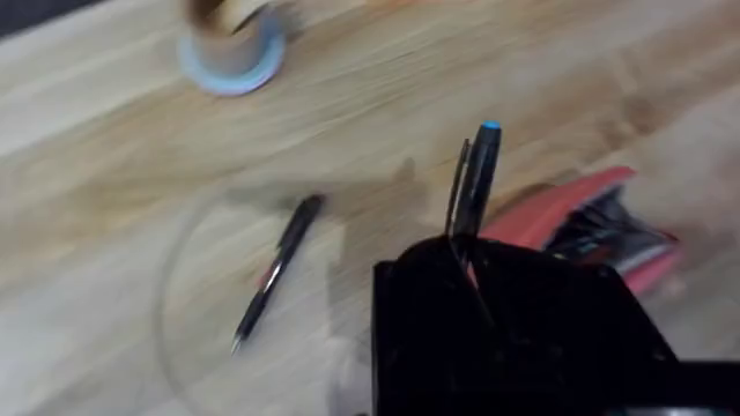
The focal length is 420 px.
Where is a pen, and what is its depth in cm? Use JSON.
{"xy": [306, 212], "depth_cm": 35.4}
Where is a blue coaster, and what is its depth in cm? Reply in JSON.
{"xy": [224, 86], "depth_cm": 35.1}
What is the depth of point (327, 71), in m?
0.376
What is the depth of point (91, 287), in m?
0.335
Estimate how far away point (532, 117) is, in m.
0.396
